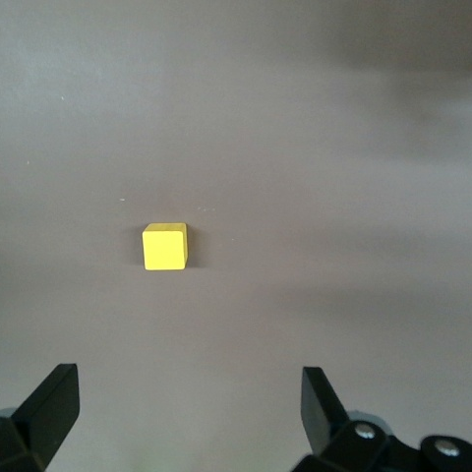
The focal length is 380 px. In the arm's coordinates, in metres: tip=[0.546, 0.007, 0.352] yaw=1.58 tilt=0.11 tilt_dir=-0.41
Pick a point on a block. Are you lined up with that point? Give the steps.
Block: at (164, 247)
Going straight down, the gripper lands at: (219, 225)
Gap right in the image ≈ -0.065 m
Gap up in the image ≈ -0.016 m
Image right, in the arm's axes = (cos(yaw), sin(yaw)) = (cos(1.58), sin(1.58)) = (-0.009, 1.000)
Image up, in the arm's axes = (-sin(yaw), cos(yaw)) = (-1.000, -0.009)
Move = gap right * image right + gap up * image up = -0.065 * (-0.009, 1.000) + (-0.016) * (-1.000, -0.009) = (0.017, -0.065) m
Goal = tip + move = (0.546, 0.007) + (0.017, -0.065) = (0.563, -0.058) m
Length of the move = sqrt(0.017^2 + (-0.065)^2) = 0.067 m
Lined up (within 0.02 m)? 0.067 >= 0.02, so no
